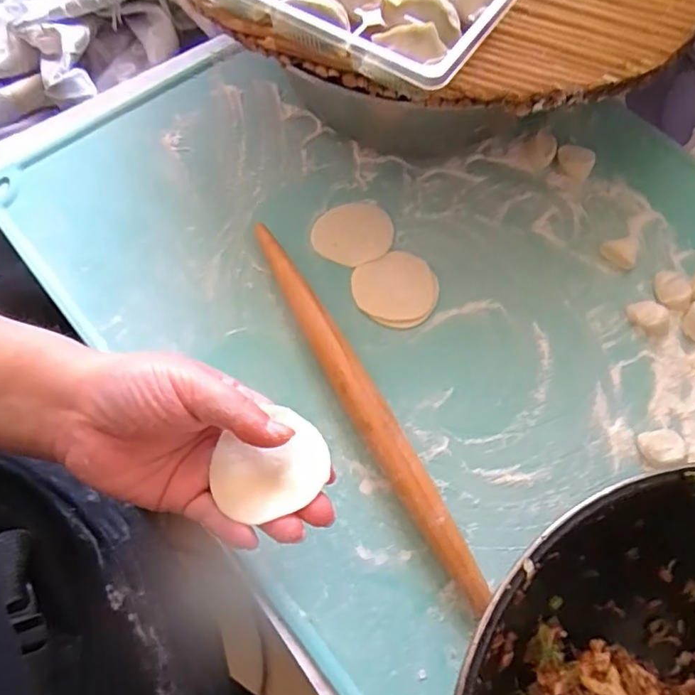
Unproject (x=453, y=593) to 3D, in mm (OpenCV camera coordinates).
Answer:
(65, 152, 344)

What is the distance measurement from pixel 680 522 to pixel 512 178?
0.30m

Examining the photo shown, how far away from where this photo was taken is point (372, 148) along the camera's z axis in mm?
489

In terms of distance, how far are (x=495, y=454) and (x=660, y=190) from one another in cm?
27.8

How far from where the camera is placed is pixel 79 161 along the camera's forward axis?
0.49 m

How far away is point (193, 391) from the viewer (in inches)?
10.07

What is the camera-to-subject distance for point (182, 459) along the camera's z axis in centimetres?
28.0

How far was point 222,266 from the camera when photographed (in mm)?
445

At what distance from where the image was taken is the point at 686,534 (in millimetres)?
324

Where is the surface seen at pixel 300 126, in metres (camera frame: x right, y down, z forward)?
(-0.041, -0.193, 0.501)

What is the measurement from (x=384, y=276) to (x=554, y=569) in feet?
0.77

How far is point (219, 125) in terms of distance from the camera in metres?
0.51

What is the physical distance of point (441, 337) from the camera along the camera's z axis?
420 mm

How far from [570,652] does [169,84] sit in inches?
21.45

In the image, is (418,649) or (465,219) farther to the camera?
(465,219)

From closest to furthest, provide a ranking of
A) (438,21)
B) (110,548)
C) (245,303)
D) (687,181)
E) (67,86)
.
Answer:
(110,548) → (438,21) → (245,303) → (687,181) → (67,86)

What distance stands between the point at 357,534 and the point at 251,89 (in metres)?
0.41

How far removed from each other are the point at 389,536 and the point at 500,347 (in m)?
0.16

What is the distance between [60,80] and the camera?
600 mm

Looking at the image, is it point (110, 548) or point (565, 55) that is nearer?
point (110, 548)

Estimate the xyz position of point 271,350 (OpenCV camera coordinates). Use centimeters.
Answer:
(-5.6, 0.3, 41.2)

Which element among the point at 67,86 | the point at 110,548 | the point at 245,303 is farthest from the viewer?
the point at 67,86

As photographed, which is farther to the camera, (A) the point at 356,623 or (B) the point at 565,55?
(B) the point at 565,55
